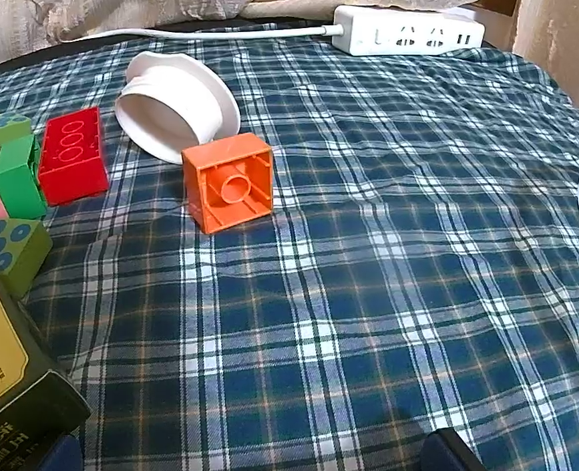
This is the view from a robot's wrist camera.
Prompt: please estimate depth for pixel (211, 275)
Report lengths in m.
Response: 0.150

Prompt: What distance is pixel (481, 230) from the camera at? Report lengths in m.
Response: 0.181

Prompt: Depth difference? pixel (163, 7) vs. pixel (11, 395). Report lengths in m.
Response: 0.302

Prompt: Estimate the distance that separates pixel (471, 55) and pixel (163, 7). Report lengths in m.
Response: 0.328

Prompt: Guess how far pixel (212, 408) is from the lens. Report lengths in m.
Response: 0.112

